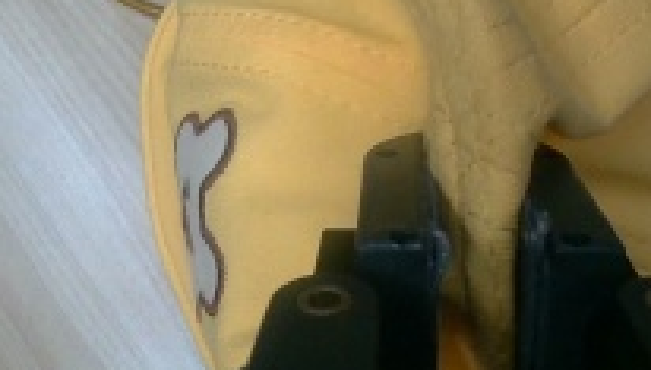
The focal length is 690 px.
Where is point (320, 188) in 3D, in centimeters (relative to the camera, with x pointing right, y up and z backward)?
(-0.1, 0.0, -12.3)

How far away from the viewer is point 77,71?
0.320 meters

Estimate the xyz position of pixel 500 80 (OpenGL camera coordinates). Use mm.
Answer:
(23, 14, -89)

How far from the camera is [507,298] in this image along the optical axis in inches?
3.50

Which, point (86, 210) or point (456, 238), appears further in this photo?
point (86, 210)

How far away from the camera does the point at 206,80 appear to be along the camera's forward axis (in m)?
0.144

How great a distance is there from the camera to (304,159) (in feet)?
0.409

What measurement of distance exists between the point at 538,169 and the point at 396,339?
3.4 cm

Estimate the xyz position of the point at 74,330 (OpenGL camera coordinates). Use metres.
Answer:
(-0.107, -0.062, -0.308)

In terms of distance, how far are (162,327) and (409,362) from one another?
0.239 m

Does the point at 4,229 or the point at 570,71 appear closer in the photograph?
the point at 570,71

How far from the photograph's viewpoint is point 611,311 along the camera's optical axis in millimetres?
73

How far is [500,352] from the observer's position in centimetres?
8.9

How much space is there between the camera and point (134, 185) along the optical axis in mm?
312

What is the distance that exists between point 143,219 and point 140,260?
18 mm

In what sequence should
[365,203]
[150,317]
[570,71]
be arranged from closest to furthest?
1. [365,203]
2. [570,71]
3. [150,317]

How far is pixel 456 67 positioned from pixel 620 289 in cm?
3.6

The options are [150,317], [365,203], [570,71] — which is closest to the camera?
[365,203]

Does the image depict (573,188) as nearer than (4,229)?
Yes

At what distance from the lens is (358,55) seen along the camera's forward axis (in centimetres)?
12.2

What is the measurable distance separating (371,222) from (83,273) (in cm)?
25.4

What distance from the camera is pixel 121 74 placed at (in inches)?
12.52

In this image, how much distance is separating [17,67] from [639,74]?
11.28 inches
